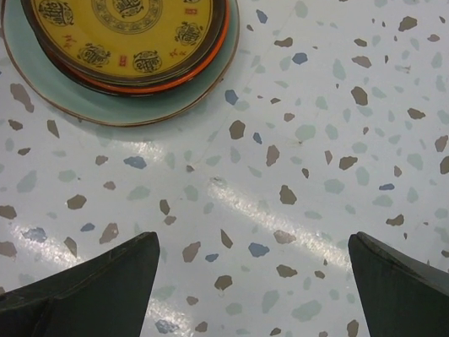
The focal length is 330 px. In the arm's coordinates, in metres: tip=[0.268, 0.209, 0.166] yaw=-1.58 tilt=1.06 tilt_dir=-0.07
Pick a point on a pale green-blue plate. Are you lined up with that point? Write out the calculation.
Pale green-blue plate: at (90, 105)
Going straight down, the gripper lands at: (235, 251)
Offset right in the image ~ -0.125 m
Offset up in the image ~ 0.118 m
Image right, in the arm's axes = (cos(yaw), sin(yaw)) = (cos(-1.58), sin(-1.58)) = (-0.009, -1.000)
Image up, in the arm's axes = (-sin(yaw), cos(yaw)) = (1.000, -0.009)
Move = offset right * image right + offset up * image up = -0.125 * (-0.009, -1.000) + 0.118 * (1.000, -0.009) = (0.119, 0.124) m
Target = tip + move = (0.268, 0.209) + (0.119, 0.124) = (0.387, 0.333) m
Distance to move = sqrt(0.119**2 + 0.124**2) = 0.172 m
Lined up (within 0.02 m)? 0.172 >= 0.02, so no
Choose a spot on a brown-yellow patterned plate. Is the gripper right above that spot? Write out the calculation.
Brown-yellow patterned plate: at (120, 38)
Going straight down, the gripper lands at: (235, 251)
Offset right in the image ~ -0.099 m
Offset up in the image ~ 0.166 m
Image right, in the arm's axes = (cos(yaw), sin(yaw)) = (cos(-1.58), sin(-1.58)) = (-0.009, -1.000)
Image up, in the arm's axes = (-sin(yaw), cos(yaw)) = (1.000, -0.009)
Move = offset right * image right + offset up * image up = -0.099 * (-0.009, -1.000) + 0.166 * (1.000, -0.009) = (0.167, 0.098) m
Target = tip + move = (0.268, 0.209) + (0.167, 0.098) = (0.435, 0.307) m
Distance to move = sqrt(0.167**2 + 0.098**2) = 0.194 m
Lined up (within 0.02 m)? 0.194 >= 0.02, so no
